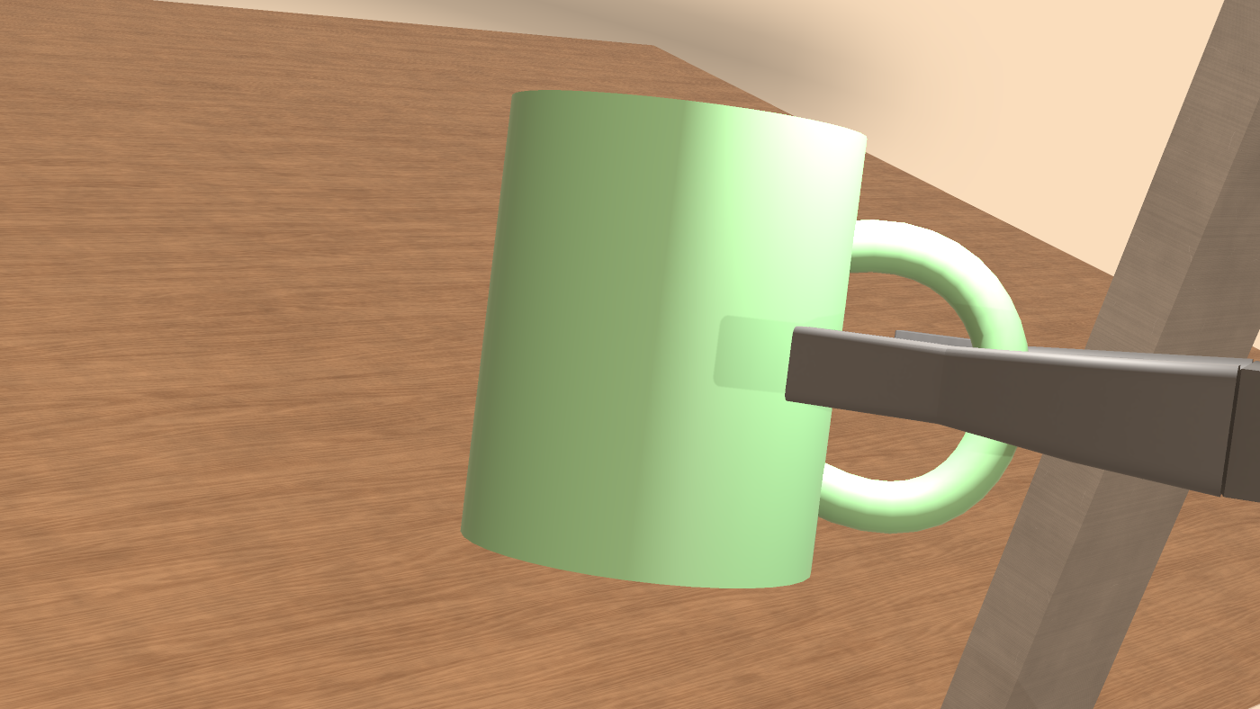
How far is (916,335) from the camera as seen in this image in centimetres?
34.7

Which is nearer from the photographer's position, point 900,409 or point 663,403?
point 900,409

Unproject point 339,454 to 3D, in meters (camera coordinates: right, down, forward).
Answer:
(-0.426, 0.147, 2.523)

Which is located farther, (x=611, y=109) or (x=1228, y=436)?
(x=611, y=109)

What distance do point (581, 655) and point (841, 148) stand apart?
1937 mm

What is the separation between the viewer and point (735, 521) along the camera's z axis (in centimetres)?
30.2

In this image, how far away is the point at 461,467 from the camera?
2.593 metres

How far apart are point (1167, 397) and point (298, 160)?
142.38 inches

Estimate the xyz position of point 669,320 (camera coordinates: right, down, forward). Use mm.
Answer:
(7, -6, 296)

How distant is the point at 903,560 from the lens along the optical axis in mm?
2716

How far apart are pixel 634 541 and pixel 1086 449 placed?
0.286 ft

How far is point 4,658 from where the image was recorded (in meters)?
1.871

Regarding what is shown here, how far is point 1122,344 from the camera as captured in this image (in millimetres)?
1196

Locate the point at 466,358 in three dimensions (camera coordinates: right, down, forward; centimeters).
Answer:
(-28.3, 0.7, 298.4)

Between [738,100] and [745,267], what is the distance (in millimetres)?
5317

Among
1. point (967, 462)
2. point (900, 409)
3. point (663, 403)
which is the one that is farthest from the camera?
point (967, 462)

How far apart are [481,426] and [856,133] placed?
0.087m

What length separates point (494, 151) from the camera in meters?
4.222

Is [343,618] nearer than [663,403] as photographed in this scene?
No

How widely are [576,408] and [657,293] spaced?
25 mm

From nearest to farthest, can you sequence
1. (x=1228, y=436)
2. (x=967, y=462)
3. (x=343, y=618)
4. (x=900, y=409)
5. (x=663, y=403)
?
(x=1228, y=436) → (x=900, y=409) → (x=663, y=403) → (x=967, y=462) → (x=343, y=618)

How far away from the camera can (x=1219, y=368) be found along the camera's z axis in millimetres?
234

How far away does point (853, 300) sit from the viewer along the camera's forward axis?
3905mm
